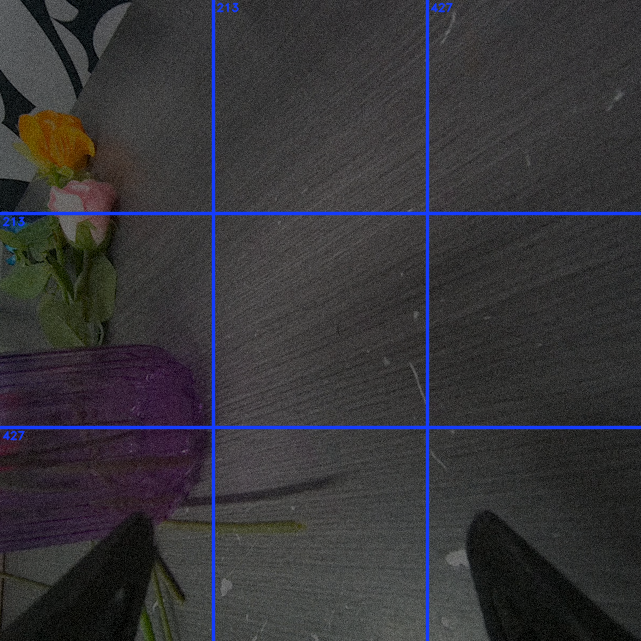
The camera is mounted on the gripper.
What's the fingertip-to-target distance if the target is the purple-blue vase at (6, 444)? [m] 0.154 meters.
